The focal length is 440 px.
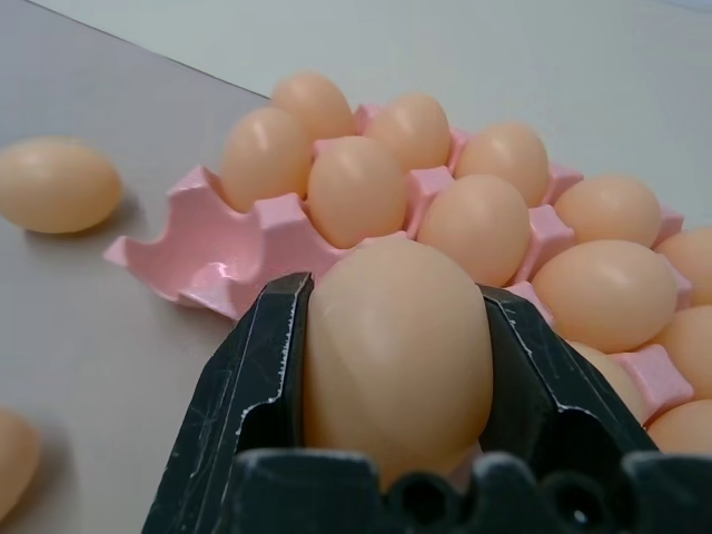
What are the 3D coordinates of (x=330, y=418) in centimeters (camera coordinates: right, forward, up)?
(-0.3, 7.2, -2.5)

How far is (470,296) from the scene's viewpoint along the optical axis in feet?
0.264

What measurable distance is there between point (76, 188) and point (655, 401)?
22.1 centimetres

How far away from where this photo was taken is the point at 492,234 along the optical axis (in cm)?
15.7

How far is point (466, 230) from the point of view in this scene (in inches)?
6.19

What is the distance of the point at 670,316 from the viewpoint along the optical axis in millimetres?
151

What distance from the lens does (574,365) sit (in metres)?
0.067

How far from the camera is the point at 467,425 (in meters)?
0.074

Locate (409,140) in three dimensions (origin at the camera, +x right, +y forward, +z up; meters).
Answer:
(0.027, 0.197, 0.057)

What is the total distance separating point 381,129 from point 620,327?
12.6 centimetres

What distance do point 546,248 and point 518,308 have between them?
103 mm

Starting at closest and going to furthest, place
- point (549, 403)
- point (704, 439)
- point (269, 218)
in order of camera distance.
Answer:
point (549, 403) < point (704, 439) < point (269, 218)

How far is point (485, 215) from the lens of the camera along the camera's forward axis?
15.8 cm

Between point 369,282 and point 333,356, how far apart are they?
0.59 inches

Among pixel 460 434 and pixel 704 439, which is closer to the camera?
pixel 460 434

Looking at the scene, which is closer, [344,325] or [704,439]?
[344,325]

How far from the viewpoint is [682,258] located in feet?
0.558
